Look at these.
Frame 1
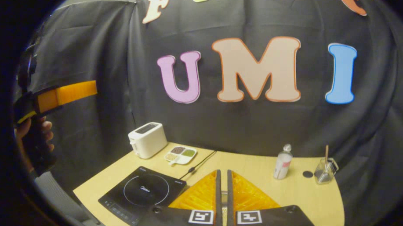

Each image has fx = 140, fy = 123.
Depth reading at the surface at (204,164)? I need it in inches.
That's 27.0 in.

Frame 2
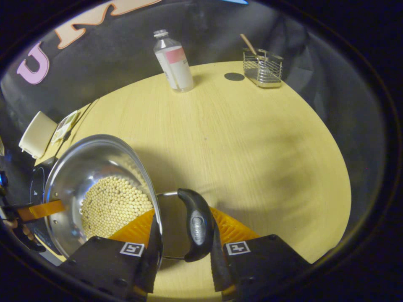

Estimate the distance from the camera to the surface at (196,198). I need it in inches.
Roughly 4.3 in.

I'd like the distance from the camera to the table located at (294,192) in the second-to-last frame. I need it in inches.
That's 15.1 in.

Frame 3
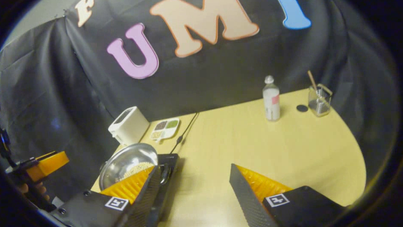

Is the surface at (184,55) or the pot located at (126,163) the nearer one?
Going with the pot located at (126,163).

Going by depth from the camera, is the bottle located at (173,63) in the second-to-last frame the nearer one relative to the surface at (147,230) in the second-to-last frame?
no

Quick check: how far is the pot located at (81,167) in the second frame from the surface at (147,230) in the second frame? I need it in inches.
Somewhere around 7.8 in.

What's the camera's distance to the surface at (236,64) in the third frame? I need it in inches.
About 21.6 in from the camera.

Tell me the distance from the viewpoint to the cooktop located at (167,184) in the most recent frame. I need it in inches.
About 14.4 in from the camera.

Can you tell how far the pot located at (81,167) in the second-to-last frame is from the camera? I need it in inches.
It's roughly 6.7 in from the lens.

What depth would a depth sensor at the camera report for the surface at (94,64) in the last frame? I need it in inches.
Roughly 23.2 in from the viewpoint.

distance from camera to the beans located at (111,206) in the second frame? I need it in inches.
The beans located at (111,206) in the second frame sits about 6.5 in away.

